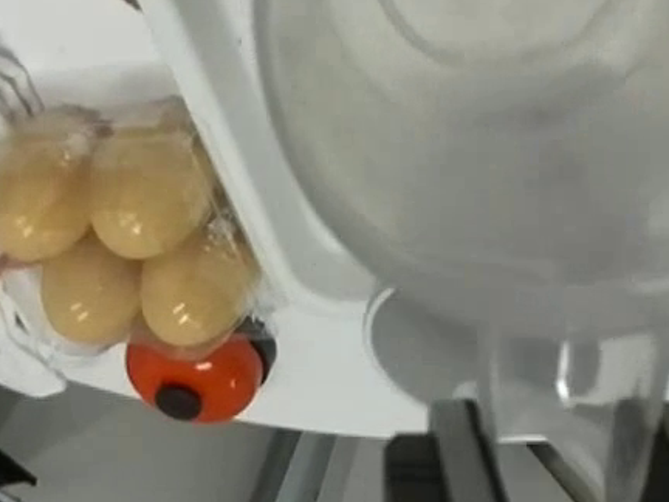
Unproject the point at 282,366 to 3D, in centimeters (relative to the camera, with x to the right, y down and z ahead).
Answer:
(-2.5, 5.6, 54.9)

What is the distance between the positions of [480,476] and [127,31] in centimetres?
32.1

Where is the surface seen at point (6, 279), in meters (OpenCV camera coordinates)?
(-0.141, 0.013, 0.491)

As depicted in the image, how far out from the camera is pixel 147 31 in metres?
0.425

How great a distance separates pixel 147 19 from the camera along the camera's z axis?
0.382 meters

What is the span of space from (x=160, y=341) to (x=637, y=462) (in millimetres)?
347

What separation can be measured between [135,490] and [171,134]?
3.840 feet

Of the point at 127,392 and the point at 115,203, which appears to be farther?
the point at 127,392

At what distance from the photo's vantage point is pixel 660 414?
0.158 meters

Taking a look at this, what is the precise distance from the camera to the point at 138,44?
0.430 metres

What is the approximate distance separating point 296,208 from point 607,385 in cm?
31.4

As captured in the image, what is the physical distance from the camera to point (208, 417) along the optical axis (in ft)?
1.777

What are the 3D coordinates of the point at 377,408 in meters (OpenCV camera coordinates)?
(0.021, 0.078, 0.555)

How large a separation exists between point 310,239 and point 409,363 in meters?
0.109

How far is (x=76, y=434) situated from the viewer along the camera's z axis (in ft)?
4.672

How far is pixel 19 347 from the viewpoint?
533 mm

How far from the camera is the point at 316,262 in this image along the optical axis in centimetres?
47.1

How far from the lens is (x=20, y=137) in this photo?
436 millimetres

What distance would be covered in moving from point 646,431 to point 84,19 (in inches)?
12.75

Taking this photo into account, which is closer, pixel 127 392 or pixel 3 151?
pixel 3 151
